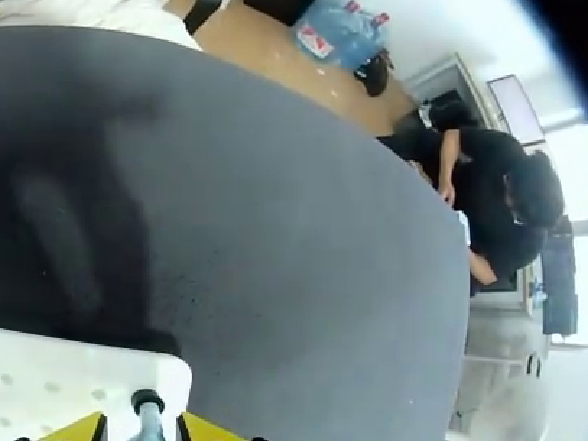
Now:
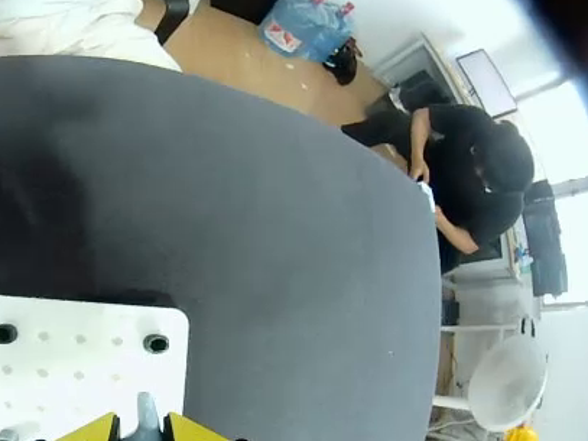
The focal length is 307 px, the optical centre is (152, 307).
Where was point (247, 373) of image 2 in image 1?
[254, 432]
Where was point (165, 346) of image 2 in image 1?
[158, 406]
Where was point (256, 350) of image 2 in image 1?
[268, 406]
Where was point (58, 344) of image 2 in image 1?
[25, 391]
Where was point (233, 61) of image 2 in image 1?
[263, 61]
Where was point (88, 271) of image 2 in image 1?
[70, 300]
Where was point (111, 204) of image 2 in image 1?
[107, 214]
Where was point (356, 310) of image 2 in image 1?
[382, 358]
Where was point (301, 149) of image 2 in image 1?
[344, 164]
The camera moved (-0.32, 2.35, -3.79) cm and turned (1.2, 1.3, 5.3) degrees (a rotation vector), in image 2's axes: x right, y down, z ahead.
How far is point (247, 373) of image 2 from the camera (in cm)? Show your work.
Match in image 1: (254, 432)
Lens distortion: too large to triangulate
Depth by eye ≈ 19.0 cm
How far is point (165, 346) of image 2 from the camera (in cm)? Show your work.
Match in image 1: (158, 406)
Lens distortion: small
With the camera's turn undone = (158, 406) rotated by (-1.2, -1.3, -5.3) degrees = (161, 412)
Shift in y = 412 - 346 = 66 px
Pixels from centre = 412 - 307 = 105 px
Depth = (focal length × move down - pixels from centre × move ahead) / shift = (307 × 2.35 - 105 × (-3.79)) / 66 = (721.45 - (-397.95)) / 66 = 1119.4 / 66 = 17.0 cm
